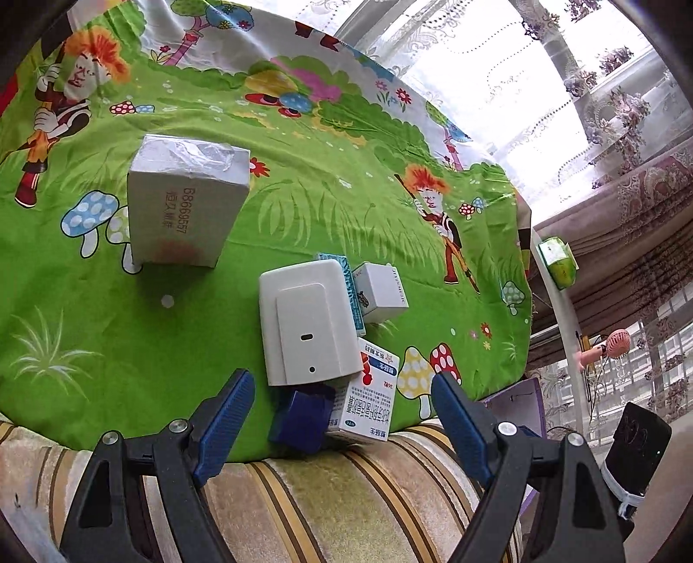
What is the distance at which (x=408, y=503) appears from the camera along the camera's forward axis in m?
0.128

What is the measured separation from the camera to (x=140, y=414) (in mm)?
115

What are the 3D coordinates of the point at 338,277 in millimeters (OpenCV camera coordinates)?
(-2, -15, 181)

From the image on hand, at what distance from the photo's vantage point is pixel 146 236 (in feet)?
0.407

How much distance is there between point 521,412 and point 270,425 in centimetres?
58.4

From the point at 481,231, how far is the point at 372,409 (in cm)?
42.7

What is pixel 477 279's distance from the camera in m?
0.443

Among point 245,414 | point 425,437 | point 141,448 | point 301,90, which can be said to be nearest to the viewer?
point 141,448

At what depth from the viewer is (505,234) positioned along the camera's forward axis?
1.509ft

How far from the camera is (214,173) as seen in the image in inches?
4.29

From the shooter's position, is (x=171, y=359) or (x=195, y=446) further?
(x=171, y=359)

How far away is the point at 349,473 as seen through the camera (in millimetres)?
144

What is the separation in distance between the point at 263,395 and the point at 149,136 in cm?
17.6

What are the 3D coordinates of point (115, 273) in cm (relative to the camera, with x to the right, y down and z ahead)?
(-15.6, -1.8, 13.4)

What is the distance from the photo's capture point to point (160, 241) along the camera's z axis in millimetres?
133

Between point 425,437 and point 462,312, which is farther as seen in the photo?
point 462,312

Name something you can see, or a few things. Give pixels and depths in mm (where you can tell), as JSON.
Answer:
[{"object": "white-and-blue medicine box", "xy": [368, 396], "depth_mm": 168}, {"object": "larger white box", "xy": [186, 204], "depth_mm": 114}, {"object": "teal box", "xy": [351, 286]}, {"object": "dark blue box", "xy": [301, 416], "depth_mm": 153}, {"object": "green cartoon cloth", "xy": [303, 186], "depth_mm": 280}, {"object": "small white cube box", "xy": [381, 292], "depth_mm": 215}]

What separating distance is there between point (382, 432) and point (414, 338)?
136mm
